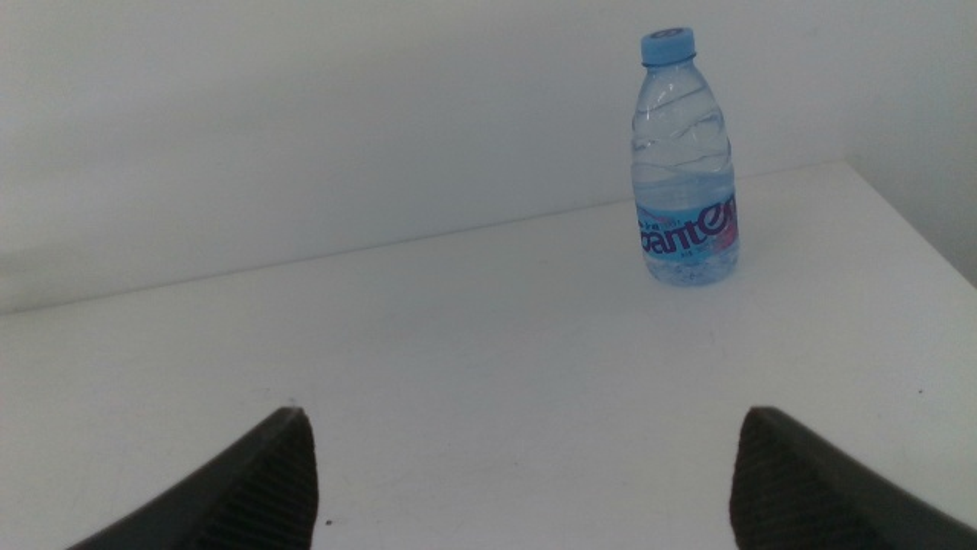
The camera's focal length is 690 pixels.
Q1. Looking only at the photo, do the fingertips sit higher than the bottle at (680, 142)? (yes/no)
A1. No.

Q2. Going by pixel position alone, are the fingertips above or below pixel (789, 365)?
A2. Below.

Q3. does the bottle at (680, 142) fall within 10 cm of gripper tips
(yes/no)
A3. No.

